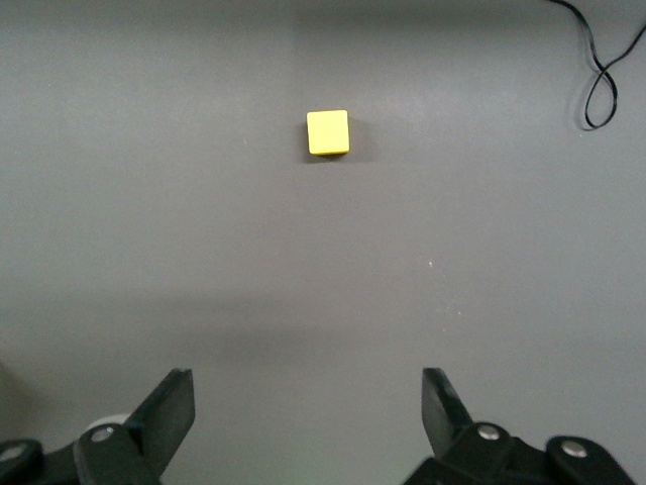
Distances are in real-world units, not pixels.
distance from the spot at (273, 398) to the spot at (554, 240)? Taking depth into account, the spot at (273, 398) and the spot at (554, 240) are 0.475 m apart.
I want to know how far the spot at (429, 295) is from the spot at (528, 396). Taking depth into account, the spot at (429, 295) and the spot at (528, 396) are 0.221 m apart.
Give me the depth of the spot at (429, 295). Measured from the camera, the spot at (429, 295) is 0.566 m away.
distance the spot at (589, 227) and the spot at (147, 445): The distance of the spot at (589, 227) from the spot at (147, 445) is about 0.603 m.
